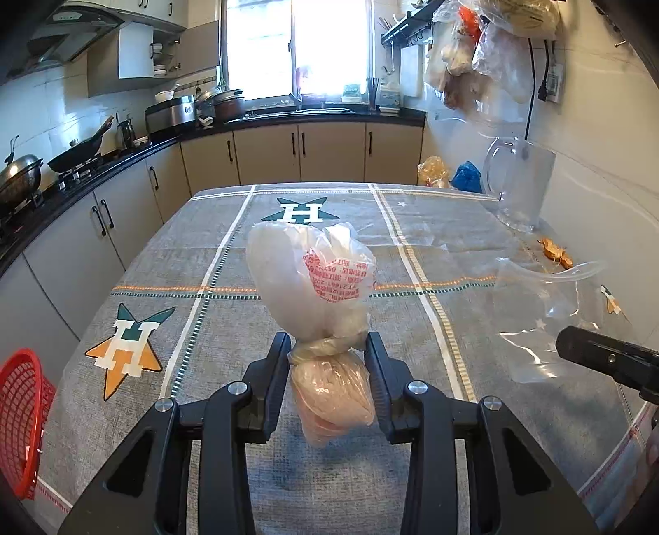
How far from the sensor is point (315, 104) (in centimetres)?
148.1

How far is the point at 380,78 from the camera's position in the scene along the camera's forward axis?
1362 mm

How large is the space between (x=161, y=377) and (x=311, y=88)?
6.480 ft

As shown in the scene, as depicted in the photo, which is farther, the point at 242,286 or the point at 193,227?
the point at 193,227

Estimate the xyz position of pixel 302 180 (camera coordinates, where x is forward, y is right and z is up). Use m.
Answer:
(1.392, -0.147, 0.541)

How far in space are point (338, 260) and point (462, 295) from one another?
18.3 centimetres

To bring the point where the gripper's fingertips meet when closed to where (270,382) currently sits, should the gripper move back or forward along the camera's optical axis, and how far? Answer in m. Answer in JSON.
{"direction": "back", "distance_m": 0.050}

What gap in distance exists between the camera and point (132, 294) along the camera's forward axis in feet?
0.703

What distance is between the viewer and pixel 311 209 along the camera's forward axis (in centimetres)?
36.0

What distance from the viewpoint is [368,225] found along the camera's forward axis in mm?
324

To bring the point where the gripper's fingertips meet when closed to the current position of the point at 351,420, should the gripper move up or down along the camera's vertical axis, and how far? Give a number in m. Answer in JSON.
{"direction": "down", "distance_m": 0.025}

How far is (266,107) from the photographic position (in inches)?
60.82

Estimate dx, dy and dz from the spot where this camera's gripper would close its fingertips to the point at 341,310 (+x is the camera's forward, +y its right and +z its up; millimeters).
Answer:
(-38, 5, 21)

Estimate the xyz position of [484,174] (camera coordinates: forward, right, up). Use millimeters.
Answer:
(708, 542, 344)

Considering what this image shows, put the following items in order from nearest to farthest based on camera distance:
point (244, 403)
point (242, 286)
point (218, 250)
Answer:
1. point (244, 403)
2. point (242, 286)
3. point (218, 250)

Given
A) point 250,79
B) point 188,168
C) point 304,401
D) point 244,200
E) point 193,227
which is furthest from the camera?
point 250,79

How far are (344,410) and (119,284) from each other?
28.8cm

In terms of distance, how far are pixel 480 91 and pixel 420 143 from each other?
0.655m

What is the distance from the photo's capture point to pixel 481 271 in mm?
248

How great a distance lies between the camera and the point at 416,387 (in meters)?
0.075

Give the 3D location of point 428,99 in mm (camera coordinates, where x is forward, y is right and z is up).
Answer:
(1062, 547, 951)

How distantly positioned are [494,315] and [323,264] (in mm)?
196

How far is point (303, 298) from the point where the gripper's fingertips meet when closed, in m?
0.050

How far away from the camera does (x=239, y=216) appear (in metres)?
0.344

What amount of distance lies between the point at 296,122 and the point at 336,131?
22.6 centimetres

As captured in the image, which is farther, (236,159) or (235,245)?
(236,159)

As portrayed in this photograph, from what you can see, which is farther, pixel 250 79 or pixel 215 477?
pixel 250 79
